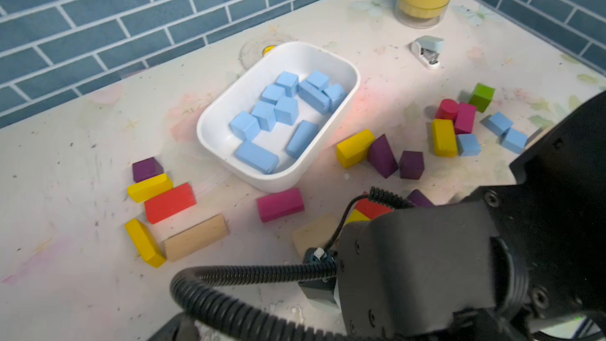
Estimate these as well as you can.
**Question:** To drag the yellow rectangular brick near <158, 184> toward the centre of the photo, which way should it be pulled, left or right?
**Answer:** Right

**Question:** Would packing the blue block near <303, 133> away shrink the tally of items left of the gripper in the camera's view?
**Answer:** Yes

**Question:** If the yellow rectangular brick near <158, 184> stays put and the blue block near <303, 133> is nudged sideways toward it, is the blue block near <303, 133> nudged right or left?
**Answer:** Left

